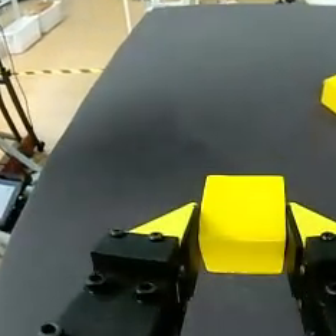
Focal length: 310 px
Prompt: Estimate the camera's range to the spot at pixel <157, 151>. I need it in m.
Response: 0.291 m

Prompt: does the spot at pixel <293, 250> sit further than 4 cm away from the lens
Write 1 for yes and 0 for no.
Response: 1

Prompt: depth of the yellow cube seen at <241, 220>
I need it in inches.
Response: 4.2 in

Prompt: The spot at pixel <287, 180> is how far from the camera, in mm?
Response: 241 mm

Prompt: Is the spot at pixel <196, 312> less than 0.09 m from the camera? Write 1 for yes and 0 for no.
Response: 0

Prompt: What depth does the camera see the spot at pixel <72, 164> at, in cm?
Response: 29.8 cm

